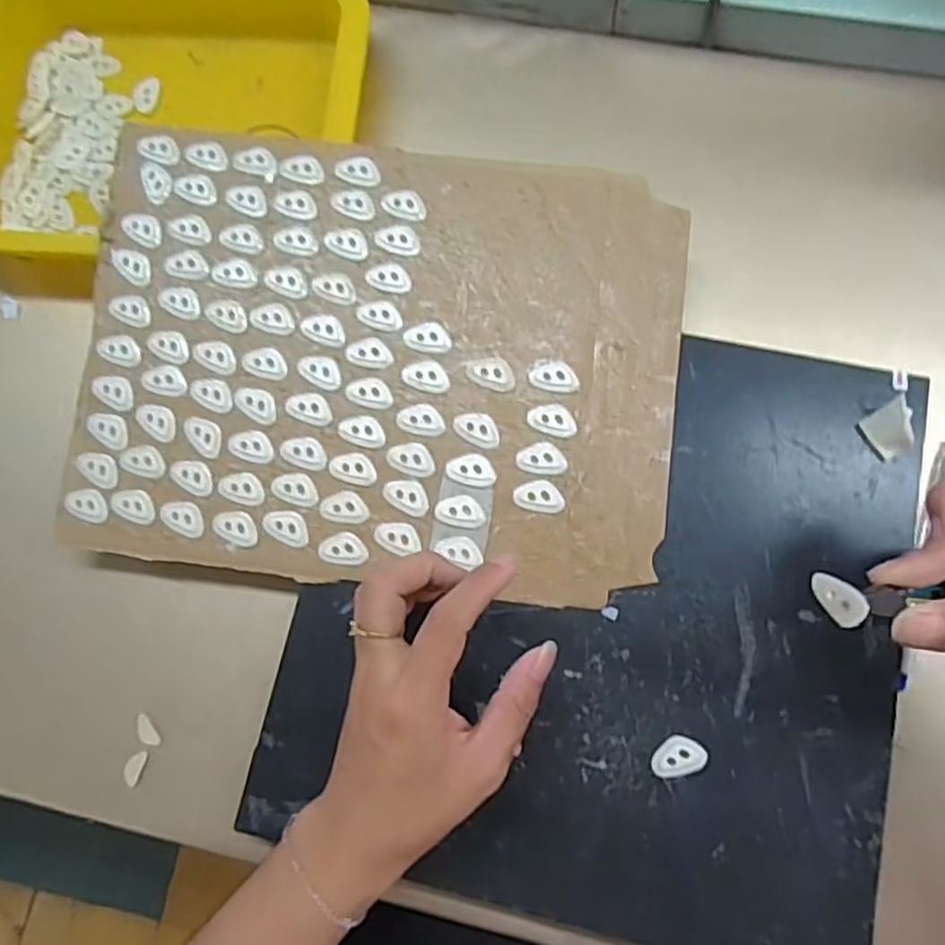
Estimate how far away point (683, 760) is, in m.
0.335
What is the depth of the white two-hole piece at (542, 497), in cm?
36.0
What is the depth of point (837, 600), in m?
0.246
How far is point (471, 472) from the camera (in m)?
0.362
